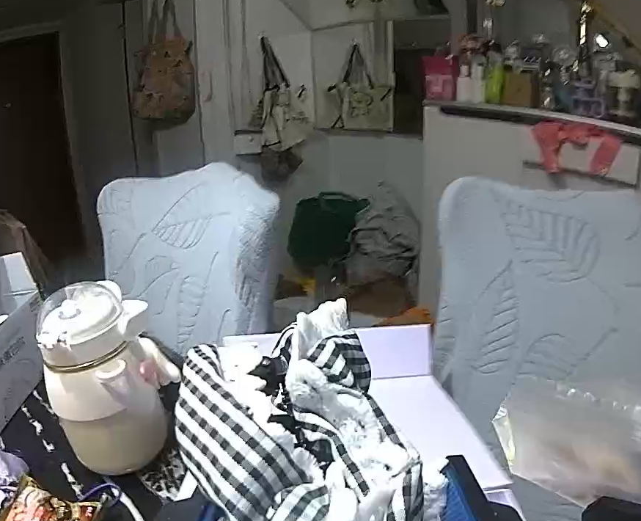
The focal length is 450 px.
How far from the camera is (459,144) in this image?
1.505 meters

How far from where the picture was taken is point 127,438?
0.327m

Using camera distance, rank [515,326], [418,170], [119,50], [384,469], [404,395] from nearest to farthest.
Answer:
1. [384,469]
2. [404,395]
3. [515,326]
4. [418,170]
5. [119,50]

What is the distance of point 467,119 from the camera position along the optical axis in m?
1.458

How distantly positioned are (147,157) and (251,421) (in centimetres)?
295.4

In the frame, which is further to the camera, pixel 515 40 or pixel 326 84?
pixel 326 84

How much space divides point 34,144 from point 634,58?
3.752 metres

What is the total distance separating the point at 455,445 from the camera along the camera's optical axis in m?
0.306

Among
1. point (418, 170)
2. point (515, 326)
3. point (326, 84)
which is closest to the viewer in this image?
point (515, 326)

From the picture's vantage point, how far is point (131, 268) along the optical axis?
674 mm

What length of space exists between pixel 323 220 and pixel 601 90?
1281 millimetres

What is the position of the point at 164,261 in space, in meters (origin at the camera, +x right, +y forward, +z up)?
(-0.223, 0.623, 0.004)

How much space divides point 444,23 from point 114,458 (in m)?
1.920

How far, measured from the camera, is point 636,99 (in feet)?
3.872

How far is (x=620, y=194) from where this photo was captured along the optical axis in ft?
1.485

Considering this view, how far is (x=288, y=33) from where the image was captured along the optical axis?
195.9 centimetres

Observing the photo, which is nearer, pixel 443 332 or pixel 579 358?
pixel 579 358

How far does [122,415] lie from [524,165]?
1378 mm

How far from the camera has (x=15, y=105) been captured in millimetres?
2762

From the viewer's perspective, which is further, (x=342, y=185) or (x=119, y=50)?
(x=119, y=50)

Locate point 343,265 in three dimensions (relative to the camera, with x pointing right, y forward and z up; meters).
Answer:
(0.106, 2.076, -0.021)

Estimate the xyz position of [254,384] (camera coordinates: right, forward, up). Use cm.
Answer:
(-1.4, 9.1, -2.6)

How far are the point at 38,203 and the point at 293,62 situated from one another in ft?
7.787
